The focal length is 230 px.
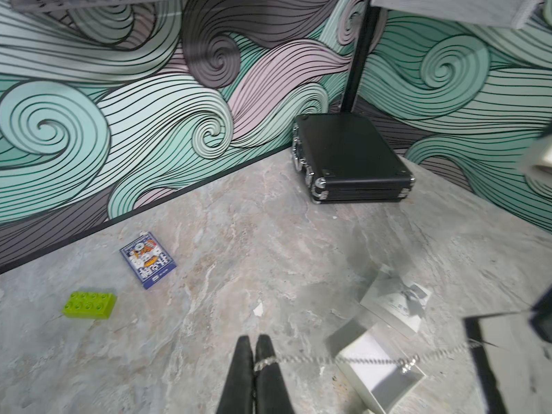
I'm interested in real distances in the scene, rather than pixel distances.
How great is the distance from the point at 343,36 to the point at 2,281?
0.897 m

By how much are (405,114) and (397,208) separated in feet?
0.998

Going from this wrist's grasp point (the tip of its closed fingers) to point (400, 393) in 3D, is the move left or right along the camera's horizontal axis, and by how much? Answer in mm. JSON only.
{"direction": "right", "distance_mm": 165}

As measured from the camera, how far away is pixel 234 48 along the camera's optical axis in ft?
1.563

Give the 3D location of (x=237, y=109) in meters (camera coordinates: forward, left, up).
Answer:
(0.558, 0.096, 0.220)

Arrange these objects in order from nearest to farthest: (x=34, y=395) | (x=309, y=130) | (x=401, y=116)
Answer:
1. (x=34, y=395)
2. (x=309, y=130)
3. (x=401, y=116)

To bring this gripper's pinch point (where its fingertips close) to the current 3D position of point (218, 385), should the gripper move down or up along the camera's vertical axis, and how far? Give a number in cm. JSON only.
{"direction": "down", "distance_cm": 16.4}

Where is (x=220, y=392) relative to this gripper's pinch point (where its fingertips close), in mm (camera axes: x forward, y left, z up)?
(192, 61, -169)

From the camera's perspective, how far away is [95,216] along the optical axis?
455mm

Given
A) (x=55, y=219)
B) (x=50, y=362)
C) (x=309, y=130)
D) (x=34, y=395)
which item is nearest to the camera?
(x=34, y=395)

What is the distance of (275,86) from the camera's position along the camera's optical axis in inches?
23.45

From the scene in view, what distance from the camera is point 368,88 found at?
73.7 cm

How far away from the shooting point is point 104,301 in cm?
32.7

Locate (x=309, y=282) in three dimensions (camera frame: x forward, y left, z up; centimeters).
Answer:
(40.1, -5.5, -12.0)

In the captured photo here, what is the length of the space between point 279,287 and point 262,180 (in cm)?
26.5

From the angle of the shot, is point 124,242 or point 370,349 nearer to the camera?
point 370,349

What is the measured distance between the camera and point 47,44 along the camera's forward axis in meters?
0.294

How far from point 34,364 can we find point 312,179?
535 mm

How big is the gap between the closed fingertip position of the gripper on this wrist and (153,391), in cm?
28.9

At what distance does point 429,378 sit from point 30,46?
67.5cm

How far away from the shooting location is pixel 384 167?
0.525 m

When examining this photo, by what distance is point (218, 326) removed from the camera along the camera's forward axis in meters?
0.338

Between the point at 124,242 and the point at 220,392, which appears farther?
the point at 124,242

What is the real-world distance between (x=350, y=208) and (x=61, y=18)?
563 mm

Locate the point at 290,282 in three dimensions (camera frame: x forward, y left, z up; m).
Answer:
(0.398, -0.023, -0.120)

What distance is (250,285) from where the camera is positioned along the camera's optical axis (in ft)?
1.270

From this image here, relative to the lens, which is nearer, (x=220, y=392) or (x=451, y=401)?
(x=220, y=392)
